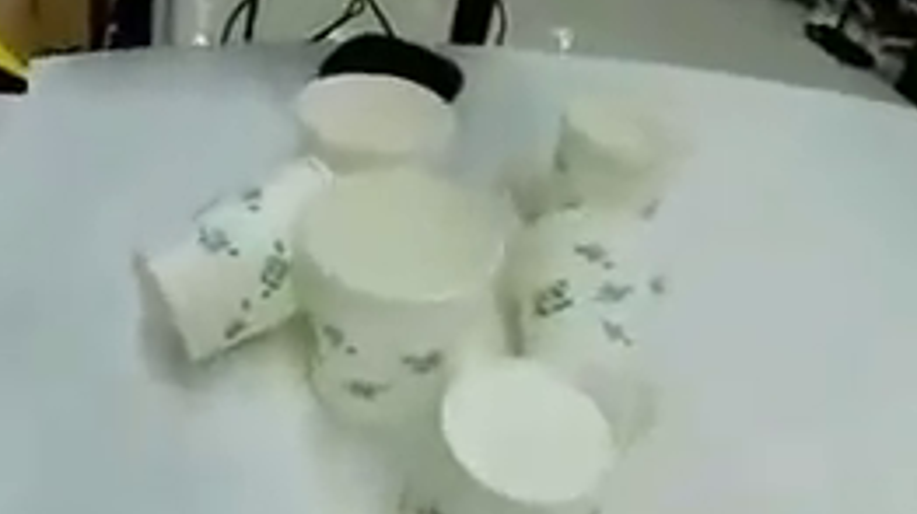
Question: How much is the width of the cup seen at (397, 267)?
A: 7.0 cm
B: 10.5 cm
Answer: A

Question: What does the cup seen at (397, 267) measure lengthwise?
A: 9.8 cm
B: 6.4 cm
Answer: A

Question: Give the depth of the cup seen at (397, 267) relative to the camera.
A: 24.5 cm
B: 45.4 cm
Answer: A

